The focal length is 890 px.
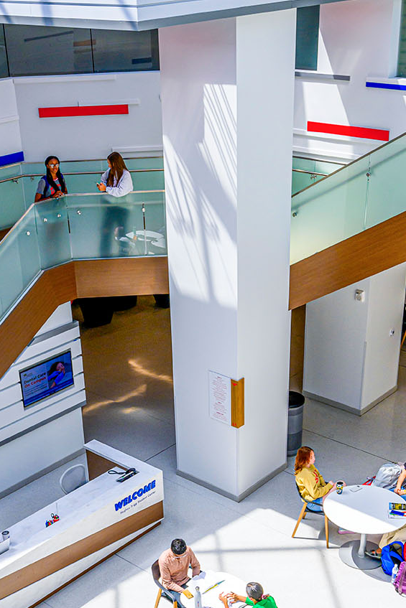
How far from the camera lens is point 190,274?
31.3ft

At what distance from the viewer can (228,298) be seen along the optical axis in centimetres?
924

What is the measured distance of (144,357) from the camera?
13943mm

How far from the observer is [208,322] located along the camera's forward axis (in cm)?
953

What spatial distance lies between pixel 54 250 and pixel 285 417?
3289 millimetres

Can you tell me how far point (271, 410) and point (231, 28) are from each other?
13.5ft

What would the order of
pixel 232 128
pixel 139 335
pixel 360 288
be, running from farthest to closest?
1. pixel 139 335
2. pixel 360 288
3. pixel 232 128

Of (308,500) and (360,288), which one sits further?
(360,288)

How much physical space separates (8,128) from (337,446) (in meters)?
6.10

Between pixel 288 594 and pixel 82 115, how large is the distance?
7348 mm

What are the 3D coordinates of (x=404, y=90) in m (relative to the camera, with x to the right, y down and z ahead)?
(2.37, -2.46, 10.99)

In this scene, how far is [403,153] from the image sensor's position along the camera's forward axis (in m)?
9.10

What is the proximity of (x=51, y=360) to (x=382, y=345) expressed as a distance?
14.4 ft

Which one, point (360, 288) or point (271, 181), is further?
point (360, 288)

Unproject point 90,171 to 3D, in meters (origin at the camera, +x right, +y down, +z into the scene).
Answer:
(-1.42, -1.61, 11.46)

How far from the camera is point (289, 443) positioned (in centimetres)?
1094

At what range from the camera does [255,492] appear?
10.2 metres

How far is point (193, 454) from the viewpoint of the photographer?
10265 millimetres

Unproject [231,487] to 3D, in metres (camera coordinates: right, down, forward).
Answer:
(0.32, 2.11, 9.98)

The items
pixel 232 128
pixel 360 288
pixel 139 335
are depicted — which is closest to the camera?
pixel 232 128

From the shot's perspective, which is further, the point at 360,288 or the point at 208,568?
the point at 360,288

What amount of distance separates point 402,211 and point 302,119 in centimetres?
346

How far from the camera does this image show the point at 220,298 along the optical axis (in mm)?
9321
